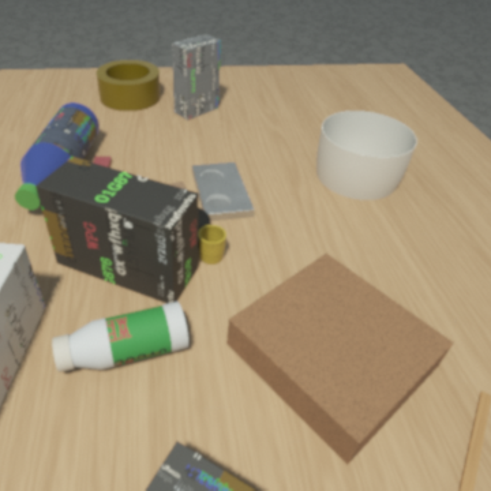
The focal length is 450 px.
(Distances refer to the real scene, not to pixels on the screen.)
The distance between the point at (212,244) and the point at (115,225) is 0.113 metres.
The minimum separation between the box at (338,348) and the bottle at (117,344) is 0.038 metres.
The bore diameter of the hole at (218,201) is 0.031 metres.
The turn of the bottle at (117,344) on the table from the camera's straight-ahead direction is 65 degrees.
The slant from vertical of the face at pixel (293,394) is 0 degrees.
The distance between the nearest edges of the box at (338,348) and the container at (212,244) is 0.085 metres.
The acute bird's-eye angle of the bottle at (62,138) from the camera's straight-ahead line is 2 degrees.
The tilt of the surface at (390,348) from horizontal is 0 degrees.
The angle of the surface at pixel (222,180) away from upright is 83 degrees.
